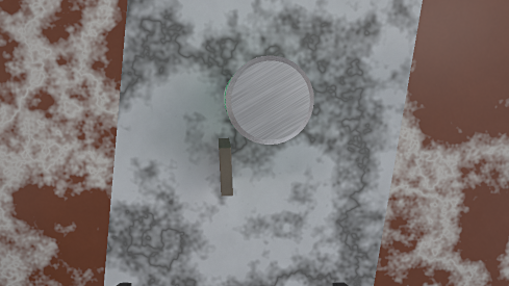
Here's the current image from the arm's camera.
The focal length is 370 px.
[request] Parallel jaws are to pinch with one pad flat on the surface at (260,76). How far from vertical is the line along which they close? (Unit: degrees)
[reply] 0°
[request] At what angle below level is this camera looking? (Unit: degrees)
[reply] 81°
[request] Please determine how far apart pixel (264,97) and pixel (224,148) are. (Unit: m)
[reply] 0.076 m
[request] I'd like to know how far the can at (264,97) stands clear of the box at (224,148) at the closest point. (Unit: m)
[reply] 0.017 m
